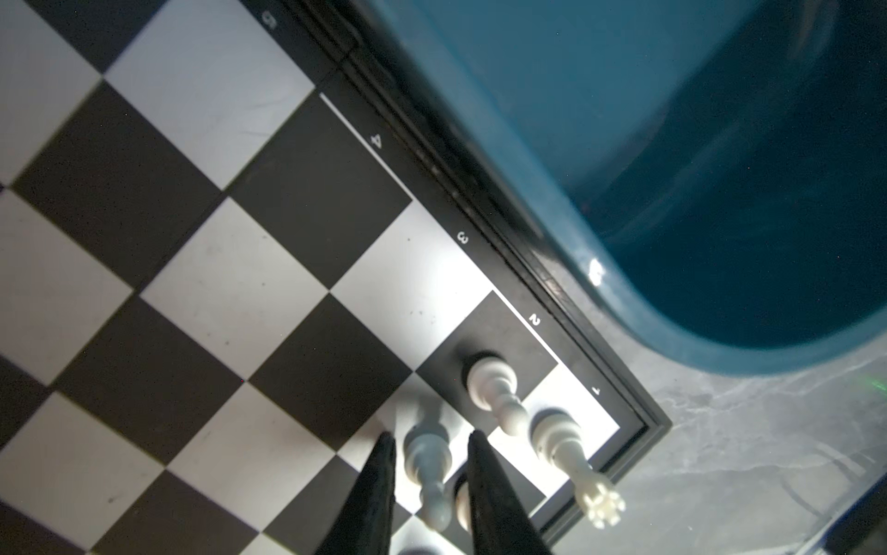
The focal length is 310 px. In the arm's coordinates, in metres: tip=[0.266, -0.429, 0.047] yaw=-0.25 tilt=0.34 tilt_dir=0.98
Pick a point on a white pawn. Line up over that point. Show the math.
White pawn: pixel (428, 457)
Where the gripper would land: (429, 441)
Gap right in the image ≈ 0.000 m
Gap up in the image ≈ -0.003 m
Image right, in the arm's axes = (cos(yaw), sin(yaw)) = (cos(-0.25), sin(-0.25)) = (0.969, -0.247)
Image up, in the arm's axes = (-sin(yaw), cos(yaw)) = (0.247, 0.969)
Move = gap right * image right + gap up * image up = 0.000 * (0.969, -0.247) + (-0.003) * (0.247, 0.969) = (-0.001, -0.003) m
New position = tip + move = (0.266, -0.429) + (-0.001, -0.003) = (0.265, -0.432) m
Length of the move = sqrt((-0.001)^2 + (-0.003)^2) = 0.003 m
Lined up already (within 0.02 m)? 0.003 < 0.02, so yes
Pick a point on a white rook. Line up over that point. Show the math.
White rook: pixel (561, 442)
Where the gripper would land: (429, 441)
Gap right in the image ≈ 0.042 m
Gap up in the image ≈ -0.001 m
Image right, in the arm's axes = (cos(yaw), sin(yaw)) = (cos(-0.25), sin(-0.25)) = (0.969, -0.247)
Image up, in the arm's axes = (-sin(yaw), cos(yaw)) = (0.247, 0.969)
Move = gap right * image right + gap up * image up = 0.042 * (0.969, -0.247) + (-0.001) * (0.247, 0.969) = (0.040, -0.011) m
New position = tip + move = (0.266, -0.429) + (0.040, -0.011) = (0.306, -0.440) m
Length of the move = sqrt(0.040^2 + (-0.011)^2) = 0.041 m
Lined up already (within 0.02 m)? 0.041 >= 0.02, so no
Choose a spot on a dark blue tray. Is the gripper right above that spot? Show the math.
Dark blue tray: pixel (672, 144)
Where the gripper would land: (429, 441)
Gap right in the image ≈ 0.092 m
Gap up in the image ≈ 0.092 m
Image right, in the arm's axes = (cos(yaw), sin(yaw)) = (cos(-0.25), sin(-0.25)) = (0.969, -0.247)
Image up, in the arm's axes = (-sin(yaw), cos(yaw)) = (0.247, 0.969)
Move = gap right * image right + gap up * image up = 0.092 * (0.969, -0.247) + 0.092 * (0.247, 0.969) = (0.112, 0.066) m
New position = tip + move = (0.266, -0.429) + (0.112, 0.066) = (0.378, -0.363) m
Length of the move = sqrt(0.112^2 + 0.066^2) = 0.130 m
Lined up (within 0.02 m)? 0.130 >= 0.02, so no
